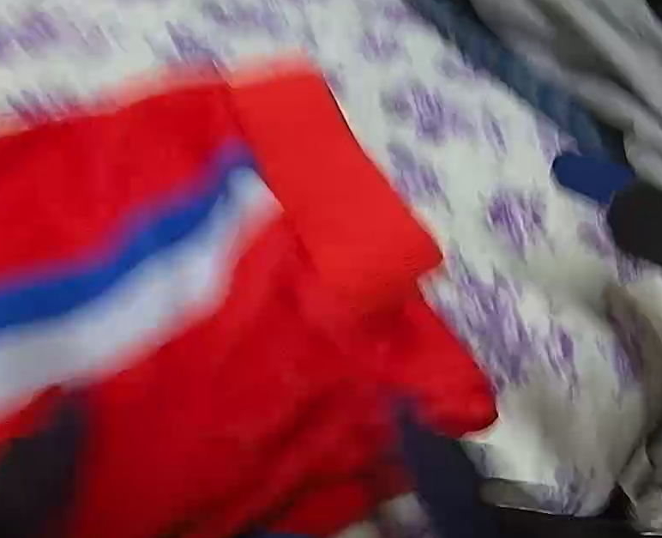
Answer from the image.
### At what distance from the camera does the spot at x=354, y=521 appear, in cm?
15.8 cm from the camera.

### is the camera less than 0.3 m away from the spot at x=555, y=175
Yep

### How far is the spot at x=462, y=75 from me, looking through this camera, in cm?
Maybe 41.1 cm.

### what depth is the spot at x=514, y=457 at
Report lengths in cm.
The spot at x=514, y=457 sits about 19.5 cm away.

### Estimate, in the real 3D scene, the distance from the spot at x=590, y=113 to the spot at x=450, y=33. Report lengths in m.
The distance is about 0.144 m.

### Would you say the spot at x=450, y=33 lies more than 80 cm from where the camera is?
Nope

